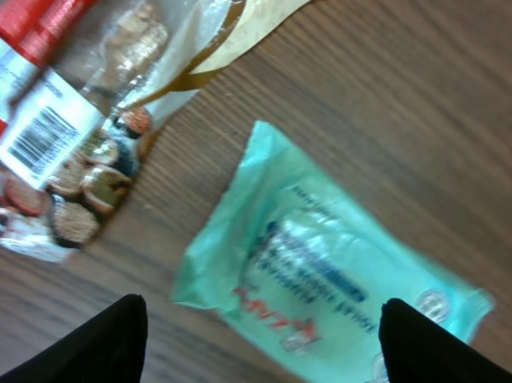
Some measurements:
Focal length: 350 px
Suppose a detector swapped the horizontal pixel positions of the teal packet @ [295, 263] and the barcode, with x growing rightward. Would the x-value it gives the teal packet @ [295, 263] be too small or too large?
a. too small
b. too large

a

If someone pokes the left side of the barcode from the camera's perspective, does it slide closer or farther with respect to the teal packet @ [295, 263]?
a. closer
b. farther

a

